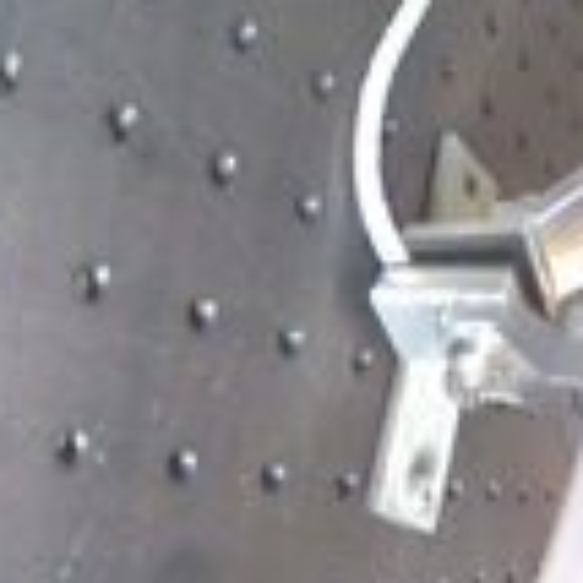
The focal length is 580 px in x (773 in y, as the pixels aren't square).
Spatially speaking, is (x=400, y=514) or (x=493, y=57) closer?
(x=400, y=514)

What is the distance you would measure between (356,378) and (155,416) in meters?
0.057

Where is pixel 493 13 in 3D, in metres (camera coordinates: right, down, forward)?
(0.073, -0.075, 0.193)

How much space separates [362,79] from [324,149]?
0.021 meters

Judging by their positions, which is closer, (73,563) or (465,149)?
(73,563)

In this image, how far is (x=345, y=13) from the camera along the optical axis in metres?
0.147

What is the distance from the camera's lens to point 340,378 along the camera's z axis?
146 mm

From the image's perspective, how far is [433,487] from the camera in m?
0.160

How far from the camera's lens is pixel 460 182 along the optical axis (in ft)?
0.563

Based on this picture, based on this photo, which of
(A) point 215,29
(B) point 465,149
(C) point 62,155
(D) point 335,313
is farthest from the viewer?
(B) point 465,149

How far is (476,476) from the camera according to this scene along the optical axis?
0.609 ft

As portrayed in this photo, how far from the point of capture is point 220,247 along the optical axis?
12.4 cm

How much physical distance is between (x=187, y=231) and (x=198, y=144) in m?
0.014

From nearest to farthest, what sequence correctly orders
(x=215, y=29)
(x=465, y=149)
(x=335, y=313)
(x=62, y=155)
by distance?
1. (x=62, y=155)
2. (x=215, y=29)
3. (x=335, y=313)
4. (x=465, y=149)

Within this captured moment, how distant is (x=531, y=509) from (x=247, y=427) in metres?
0.140

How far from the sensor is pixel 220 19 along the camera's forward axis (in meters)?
0.124

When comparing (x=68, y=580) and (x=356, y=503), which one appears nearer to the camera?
(x=68, y=580)

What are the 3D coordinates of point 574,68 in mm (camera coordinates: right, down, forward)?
(129, -76, 237)

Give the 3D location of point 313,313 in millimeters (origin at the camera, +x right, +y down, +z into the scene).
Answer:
(5, 4, 140)

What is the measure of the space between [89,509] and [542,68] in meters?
0.205

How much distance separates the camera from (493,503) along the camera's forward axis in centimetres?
19.3

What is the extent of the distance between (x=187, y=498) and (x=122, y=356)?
1.08 inches

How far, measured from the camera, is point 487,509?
0.191 metres
